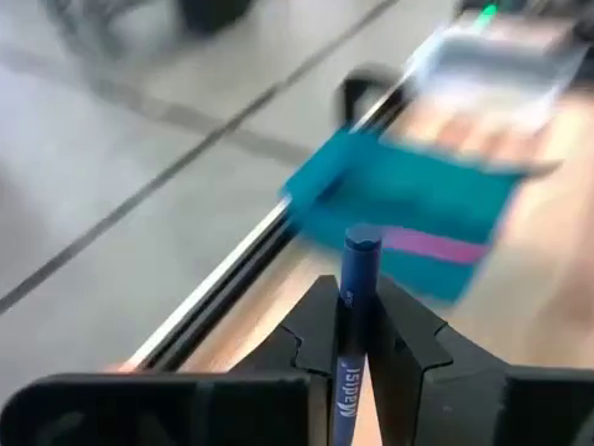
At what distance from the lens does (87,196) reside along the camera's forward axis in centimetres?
197.0

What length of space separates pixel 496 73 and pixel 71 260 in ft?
5.620

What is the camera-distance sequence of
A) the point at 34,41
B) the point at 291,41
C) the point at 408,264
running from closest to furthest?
the point at 408,264 < the point at 291,41 < the point at 34,41

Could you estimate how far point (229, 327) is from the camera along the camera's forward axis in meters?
0.358

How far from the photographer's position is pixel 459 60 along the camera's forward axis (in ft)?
1.804

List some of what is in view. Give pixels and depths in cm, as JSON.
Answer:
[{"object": "blue pen", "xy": [354, 309], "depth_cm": 9.0}]

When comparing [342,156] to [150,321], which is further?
[150,321]

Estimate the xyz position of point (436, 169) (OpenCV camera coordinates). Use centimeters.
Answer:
(14.1, -5.4, 39.9)

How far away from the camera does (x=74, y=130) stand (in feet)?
7.973

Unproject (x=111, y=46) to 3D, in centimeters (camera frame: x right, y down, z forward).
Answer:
(-140.6, -134.4, 311.7)

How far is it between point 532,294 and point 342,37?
282.6 centimetres

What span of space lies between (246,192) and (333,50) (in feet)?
4.641

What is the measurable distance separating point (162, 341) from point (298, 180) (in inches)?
7.37

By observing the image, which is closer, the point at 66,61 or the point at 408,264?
the point at 408,264

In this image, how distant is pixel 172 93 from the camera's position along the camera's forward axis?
8.422 ft

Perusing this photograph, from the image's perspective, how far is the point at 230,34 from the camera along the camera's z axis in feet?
10.167

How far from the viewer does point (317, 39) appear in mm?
2806

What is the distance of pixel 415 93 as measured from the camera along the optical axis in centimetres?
54.5
